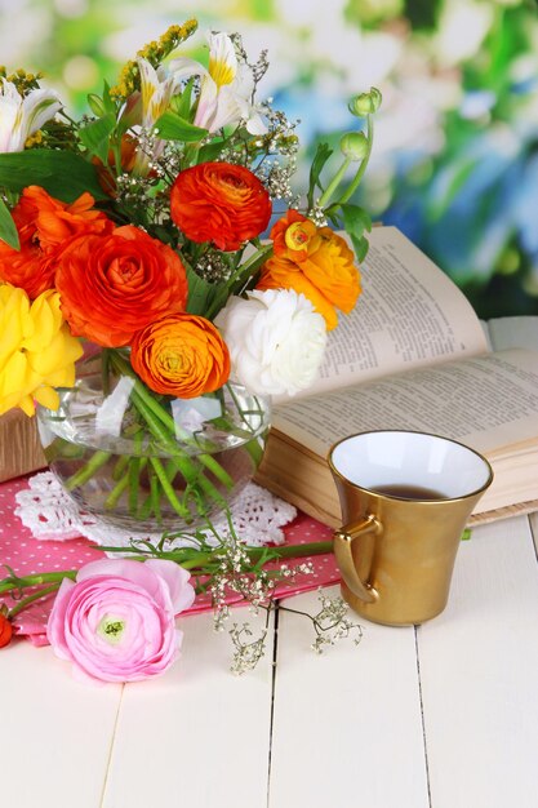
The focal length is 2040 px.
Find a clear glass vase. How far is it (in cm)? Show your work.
Position in the image: (151, 449)
Edges: (43, 442), (259, 457)
Apparent span = sqrt((259 - 43)^2 + (457 - 442)^2) = 217 px
Physical span: about 11.4 cm
Distance = focal length * physical span / apparent span = 2040 * 11.4 / 217 = 107.2 cm
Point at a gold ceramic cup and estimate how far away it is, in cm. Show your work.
Position in the image: (401, 520)
Edges: (386, 624), (414, 433)
Apparent span = sqrt((414 - 386)^2 + (624 - 433)^2) = 193 px
Physical span: about 9.7 cm
Distance = focal length * physical span / apparent span = 2040 * 9.7 / 193 = 102.5 cm
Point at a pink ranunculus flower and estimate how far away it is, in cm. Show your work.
Position in the image: (120, 618)
Edges: (54, 649), (191, 585)
Apparent span = sqrt((191 - 54)^2 + (649 - 585)^2) = 151 px
Physical span: about 7.2 cm
Distance = focal length * physical span / apparent span = 2040 * 7.2 / 151 = 97.3 cm
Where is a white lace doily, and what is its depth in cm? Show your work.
Position in the image: (75, 523)
Edges: (16, 513), (289, 520)
Apparent span = sqrt((289 - 16)^2 + (520 - 513)^2) = 273 px
Physical span: about 15.1 cm
Distance = focal length * physical span / apparent span = 2040 * 15.1 / 273 = 112.8 cm
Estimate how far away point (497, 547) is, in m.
1.119
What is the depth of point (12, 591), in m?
1.044
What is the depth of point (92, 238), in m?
0.978
